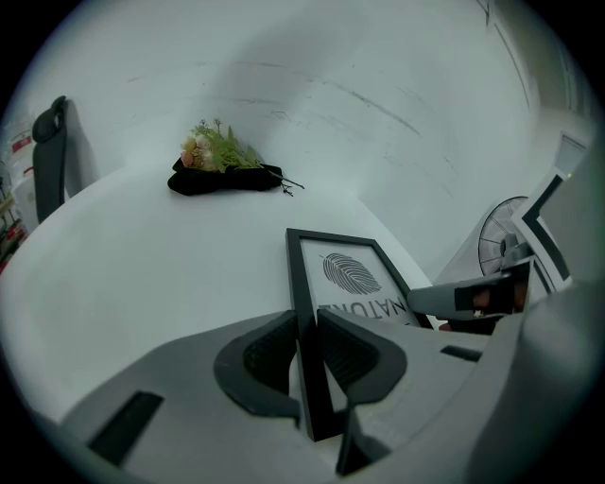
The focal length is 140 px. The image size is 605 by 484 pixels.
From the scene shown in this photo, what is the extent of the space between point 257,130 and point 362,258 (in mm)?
432

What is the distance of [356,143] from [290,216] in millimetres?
353

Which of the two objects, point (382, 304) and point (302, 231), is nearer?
point (382, 304)

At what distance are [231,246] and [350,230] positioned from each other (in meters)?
0.227

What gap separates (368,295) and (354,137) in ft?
1.506

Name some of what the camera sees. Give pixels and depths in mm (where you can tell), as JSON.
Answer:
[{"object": "fan", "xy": [496, 248]}, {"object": "black chair", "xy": [49, 151]}, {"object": "table", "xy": [141, 274]}, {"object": "black cloth", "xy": [223, 180], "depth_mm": 271}]

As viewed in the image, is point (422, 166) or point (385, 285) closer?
point (385, 285)

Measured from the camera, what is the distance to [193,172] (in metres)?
0.237

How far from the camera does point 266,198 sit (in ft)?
0.986

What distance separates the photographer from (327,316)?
95 millimetres

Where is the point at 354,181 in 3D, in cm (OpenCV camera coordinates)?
(17.8, -21.6, 47.5)

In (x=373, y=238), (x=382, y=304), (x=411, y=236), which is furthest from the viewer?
(x=411, y=236)

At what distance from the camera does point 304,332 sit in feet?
0.354

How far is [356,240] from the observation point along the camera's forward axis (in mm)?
207

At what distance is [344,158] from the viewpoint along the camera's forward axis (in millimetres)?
421

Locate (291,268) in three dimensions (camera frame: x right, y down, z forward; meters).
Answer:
(-0.013, 0.028, 0.144)

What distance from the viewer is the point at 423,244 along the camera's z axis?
762 millimetres

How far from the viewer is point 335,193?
1.502 ft
